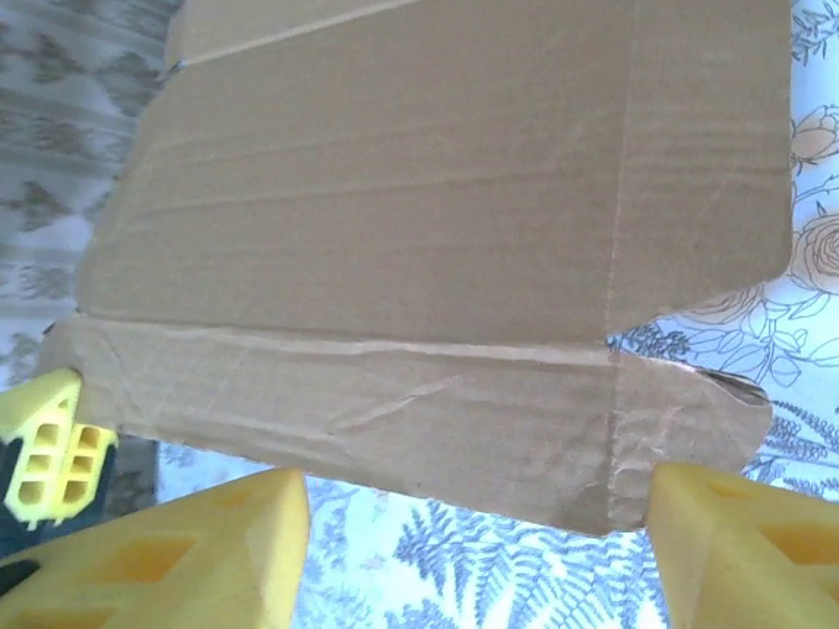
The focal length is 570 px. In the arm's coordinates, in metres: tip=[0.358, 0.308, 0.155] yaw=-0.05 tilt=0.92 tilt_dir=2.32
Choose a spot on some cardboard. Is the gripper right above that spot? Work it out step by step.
Cardboard: pixel (440, 157)
Where the gripper would land: (672, 443)
Gap right in the image ≈ -0.078 m
Gap up in the image ≈ 0.096 m
Image right, in the arm's axes = (cos(yaw), sin(yaw)) = (cos(-0.05), sin(-0.05)) = (0.999, -0.050)
Image up, in the arm's axes = (-sin(yaw), cos(yaw)) = (0.050, 0.999)
Move = gap right · image right + gap up · image up = -0.078 · (0.999, -0.050) + 0.096 · (0.050, 0.999) = (-0.073, 0.100) m
Goal = tip + move = (0.358, 0.308) + (-0.073, 0.100) = (0.285, 0.408) m
Length of the move = √((-0.073)² + 0.100²) = 0.124 m
Lined up (within 0.02 m)? 0.124 ≥ 0.02, so no
